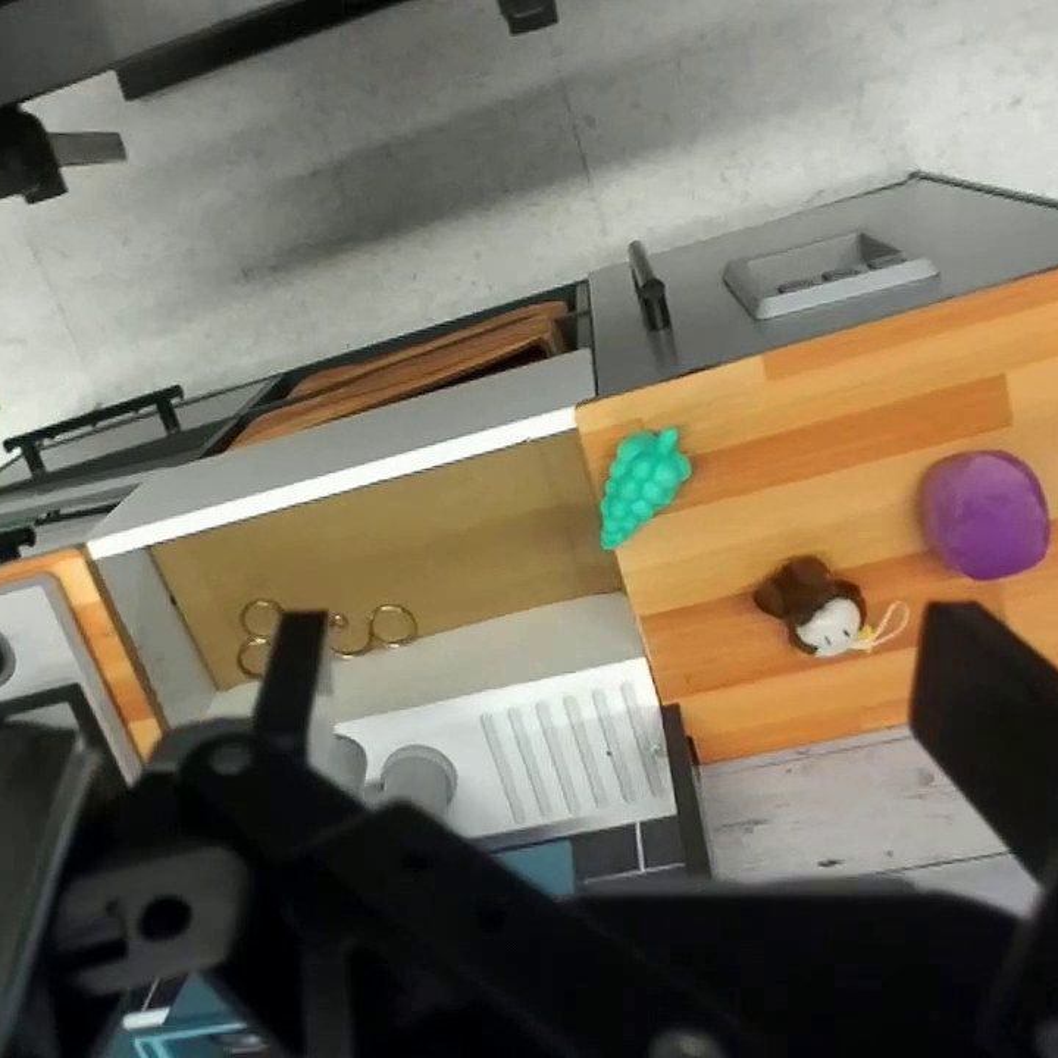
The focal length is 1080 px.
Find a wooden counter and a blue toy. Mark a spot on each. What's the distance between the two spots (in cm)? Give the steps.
Wooden counter: pixel (863, 426), depth ≈ 59.4 cm
Blue toy: pixel (644, 487), depth ≈ 60.5 cm
Offset across the image ≈ 12.3 cm
Depth offset = 60.5 − 59.4 = 1.1 cm
Distance = √(offset across the image² + depth offset²) = √(12.3² + 1.1²) = 12.3 cm
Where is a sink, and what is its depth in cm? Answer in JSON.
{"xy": [448, 529], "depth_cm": 75.1}
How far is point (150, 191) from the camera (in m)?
1.187
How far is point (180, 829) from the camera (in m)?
0.111
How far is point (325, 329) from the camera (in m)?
1.224
